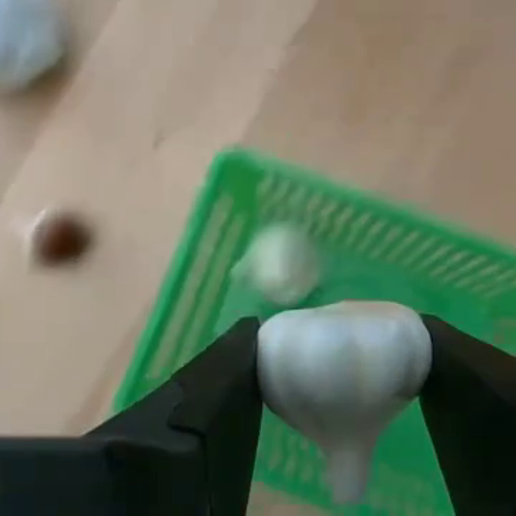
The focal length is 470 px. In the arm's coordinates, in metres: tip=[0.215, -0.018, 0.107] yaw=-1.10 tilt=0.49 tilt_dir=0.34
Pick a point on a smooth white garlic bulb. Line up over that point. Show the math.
Smooth white garlic bulb: pixel (343, 361)
Spot straight below the gripper: (333, 343)
Gap right in the picture ≈ -0.001 m
Gap up in the picture ≈ -0.003 m
Picture right, in the arm's axes = (cos(yaw), sin(yaw)) = (cos(-1.10), sin(-1.10)) = (0.454, -0.891)
Picture up, in the arm's axes = (-sin(yaw), cos(yaw)) = (0.891, 0.454)
Move = gap right × picture right + gap up × picture up = -0.001 × (0.454, -0.891) + (-0.003) × (0.891, 0.454) = (-0.003, 0.000) m
Target = tip + move = (0.215, -0.018) + (-0.003, 0.000) = (0.212, -0.018) m
Distance to move = √((-0.003)² + 0.000²) = 0.003 m
Lined up to begin with (within 0.02 m)? 0.003 < 0.02, so yes
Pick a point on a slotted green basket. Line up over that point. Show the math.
Slotted green basket: pixel (459, 308)
Spot straight below the gripper: (333, 343)
Gap right in the picture ≈ 0.079 m
Gap up in the picture ≈ 0.012 m
Picture right, in the arm's axes = (cos(yaw), sin(yaw)) = (cos(-1.10), sin(-1.10)) = (0.454, -0.891)
Picture up, in the arm's axes = (-sin(yaw), cos(yaw)) = (0.891, 0.454)
Move = gap right × picture right + gap up × picture up = 0.079 × (0.454, -0.891) + 0.012 × (0.891, 0.454) = (0.047, -0.065) m
Target = tip + move = (0.215, -0.018) + (0.047, -0.065) = (0.262, -0.083) m
Distance to move = √(0.047² + (-0.065)²) = 0.080 m
Lined up to begin with (within 0.02 m)? 0.080 ≥ 0.02, so no
